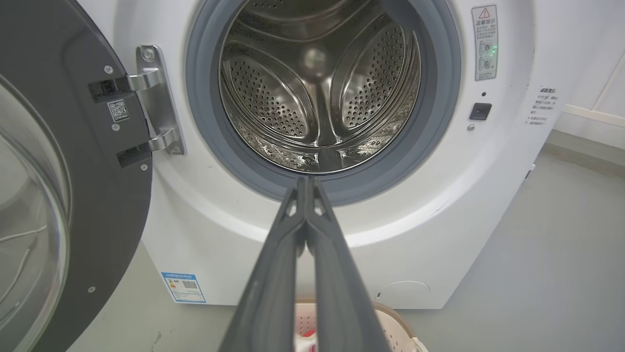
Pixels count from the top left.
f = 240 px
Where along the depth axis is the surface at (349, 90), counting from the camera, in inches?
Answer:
27.3 in.
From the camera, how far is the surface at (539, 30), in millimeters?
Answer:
245 mm.
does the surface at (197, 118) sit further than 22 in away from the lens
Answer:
Nope.
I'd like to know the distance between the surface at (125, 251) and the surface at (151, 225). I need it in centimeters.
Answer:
11.2 cm.
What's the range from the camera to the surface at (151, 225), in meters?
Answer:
0.406 m.
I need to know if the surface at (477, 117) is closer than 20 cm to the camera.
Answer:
Nope.
